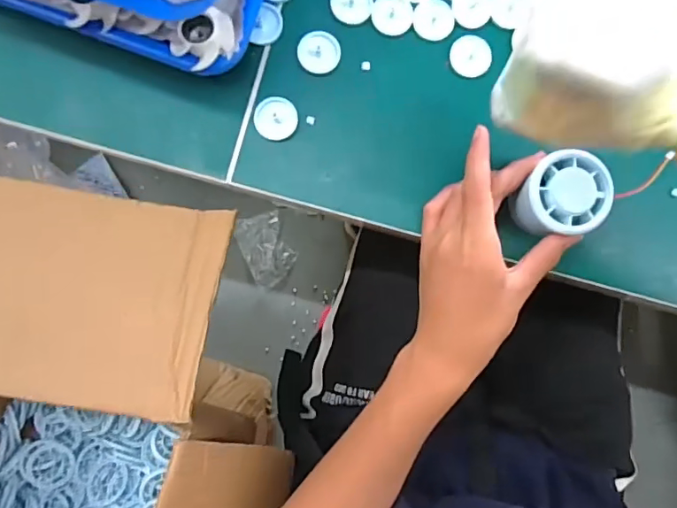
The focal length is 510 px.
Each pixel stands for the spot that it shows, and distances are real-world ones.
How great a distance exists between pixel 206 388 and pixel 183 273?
580 mm

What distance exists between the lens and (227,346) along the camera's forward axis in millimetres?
1088

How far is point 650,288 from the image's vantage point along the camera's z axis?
0.393 metres

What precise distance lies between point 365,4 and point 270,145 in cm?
13.0

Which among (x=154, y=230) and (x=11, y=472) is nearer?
(x=154, y=230)

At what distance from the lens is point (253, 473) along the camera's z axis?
0.443 meters

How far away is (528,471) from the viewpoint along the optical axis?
470mm

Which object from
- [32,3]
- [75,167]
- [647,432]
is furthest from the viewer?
[647,432]

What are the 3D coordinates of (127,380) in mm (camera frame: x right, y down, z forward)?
(-164, 99, 407)

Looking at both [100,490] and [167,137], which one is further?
[100,490]

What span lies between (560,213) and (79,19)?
0.352 meters

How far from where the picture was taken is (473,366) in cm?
34.4

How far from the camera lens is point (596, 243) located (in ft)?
1.280

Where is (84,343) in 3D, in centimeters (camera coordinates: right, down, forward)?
(-20.3, 7.2, 42.1)

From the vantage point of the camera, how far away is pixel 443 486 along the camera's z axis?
463 millimetres

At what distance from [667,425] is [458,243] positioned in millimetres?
1085

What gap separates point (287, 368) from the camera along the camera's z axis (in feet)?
2.099

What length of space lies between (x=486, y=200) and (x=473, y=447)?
268mm

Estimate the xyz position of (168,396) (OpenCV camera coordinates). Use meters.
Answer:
(-0.128, 0.107, 0.392)

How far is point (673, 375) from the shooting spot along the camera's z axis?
3.628ft

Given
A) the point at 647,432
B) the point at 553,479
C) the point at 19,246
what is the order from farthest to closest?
1. the point at 647,432
2. the point at 553,479
3. the point at 19,246

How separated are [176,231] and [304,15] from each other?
209mm

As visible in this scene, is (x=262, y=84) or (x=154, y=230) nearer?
(x=262, y=84)
